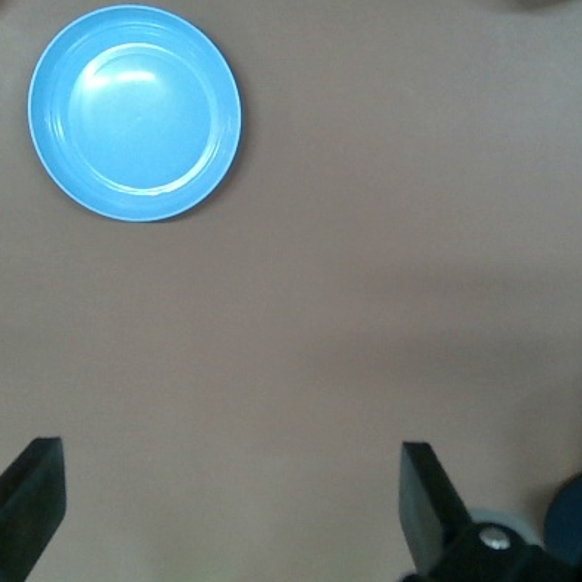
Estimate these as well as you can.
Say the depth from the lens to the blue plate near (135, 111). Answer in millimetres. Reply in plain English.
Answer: From where the picture was taken, the blue plate near (135, 111) is about 551 millimetres away.
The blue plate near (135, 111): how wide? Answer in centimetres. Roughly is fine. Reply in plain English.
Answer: The width of the blue plate near (135, 111) is 20 centimetres.
